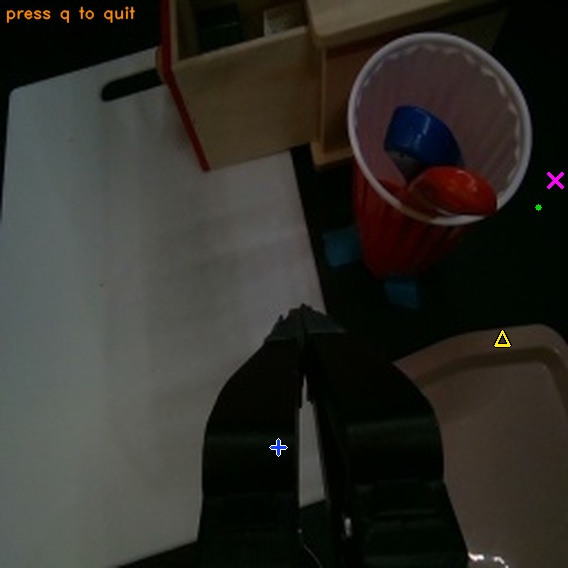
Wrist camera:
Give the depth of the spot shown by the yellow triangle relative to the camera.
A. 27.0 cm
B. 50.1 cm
A

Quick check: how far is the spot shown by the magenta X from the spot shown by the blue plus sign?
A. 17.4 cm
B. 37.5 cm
B

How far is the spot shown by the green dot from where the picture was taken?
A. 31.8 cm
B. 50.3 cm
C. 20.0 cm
A

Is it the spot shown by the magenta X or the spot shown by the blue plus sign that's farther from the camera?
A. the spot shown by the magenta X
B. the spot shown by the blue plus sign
A

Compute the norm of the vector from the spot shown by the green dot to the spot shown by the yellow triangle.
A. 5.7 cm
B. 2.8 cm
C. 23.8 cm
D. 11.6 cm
D

